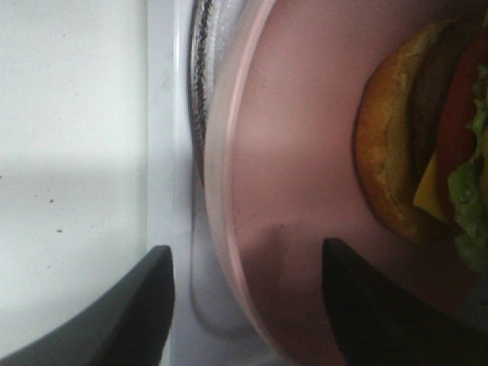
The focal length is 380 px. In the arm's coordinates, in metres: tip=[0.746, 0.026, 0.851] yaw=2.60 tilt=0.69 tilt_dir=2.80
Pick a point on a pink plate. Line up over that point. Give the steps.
Pink plate: pixel (297, 152)
Where the gripper would land: (178, 229)
Error right in the picture ≈ 0.053 m
Error up in the picture ≈ 0.027 m
Picture right, in the arm's axes = (cos(yaw), sin(yaw)) = (cos(2.60), sin(2.60)) = (-0.857, 0.516)
Picture up, in the arm's axes = (-sin(yaw), cos(yaw)) = (-0.516, -0.857)
Move = error right × picture right + error up × picture up = 0.053 × (-0.857, 0.516) + 0.027 × (-0.516, -0.857) = (-0.059, 0.004) m
New position = tip + move = (0.746, 0.026) + (-0.059, 0.004) = (0.687, 0.030) m
Distance to move = √((-0.059)² + 0.004²) = 0.059 m
Lined up to begin with (within 0.02 m)? 0.059 ≥ 0.02, so no
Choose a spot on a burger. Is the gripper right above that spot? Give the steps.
Burger: pixel (419, 137)
Where the gripper would land: (178, 229)
Error right in the picture ≈ 0.095 m
Error up in the picture ≈ 0.034 m
Picture right, in the arm's axes = (cos(yaw), sin(yaw)) = (cos(2.60), sin(2.60)) = (-0.857, 0.516)
Picture up, in the arm's axes = (-sin(yaw), cos(yaw)) = (-0.516, -0.857)
Move = error right × picture right + error up × picture up = 0.095 × (-0.857, 0.516) + 0.034 × (-0.516, -0.857) = (-0.099, 0.020) m
New position = tip + move = (0.746, 0.026) + (-0.099, 0.020) = (0.647, 0.046) m
Distance to move = √((-0.099)² + 0.020²) = 0.101 m
Lined up (within 0.02 m)? 0.101 ≥ 0.02, so no
